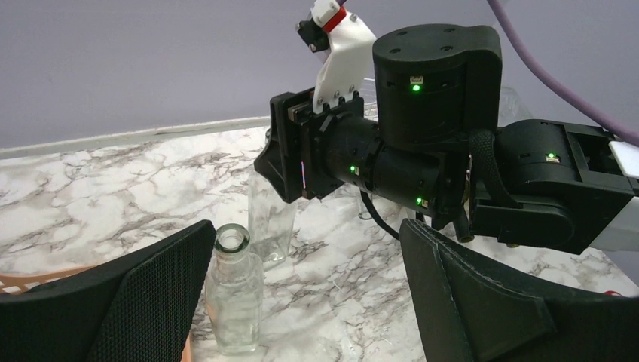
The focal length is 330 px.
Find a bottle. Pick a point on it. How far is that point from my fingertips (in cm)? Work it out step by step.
Where the fingertips would meet: pixel (306, 226), depth ≈ 14.9 cm
Bottle: pixel (271, 213), depth ≈ 41.4 cm
Ahead = object depth − fingertip depth = 41.4 − 14.9 = 26.5 cm
Right of the fingertips ≈ -5.7 cm
Down from the fingertips ≈ 1.7 cm
Total distance = √(ahead² + right² + down²) = √(26.5² + (-5.7)² + 1.7²) = 27.2 cm
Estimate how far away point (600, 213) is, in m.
0.185
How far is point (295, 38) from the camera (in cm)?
65.5
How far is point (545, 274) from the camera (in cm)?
60.9
